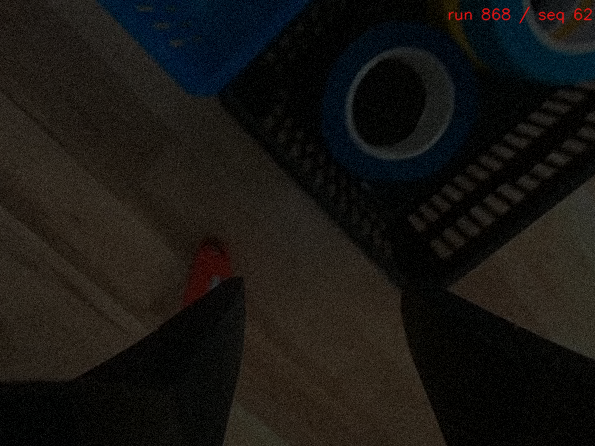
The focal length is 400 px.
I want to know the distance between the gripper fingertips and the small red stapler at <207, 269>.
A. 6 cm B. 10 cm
B. 10 cm
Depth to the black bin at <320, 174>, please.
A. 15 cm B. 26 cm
A. 15 cm
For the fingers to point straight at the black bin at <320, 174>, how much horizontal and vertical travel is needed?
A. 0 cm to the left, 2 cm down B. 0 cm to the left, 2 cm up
B. 0 cm to the left, 2 cm up
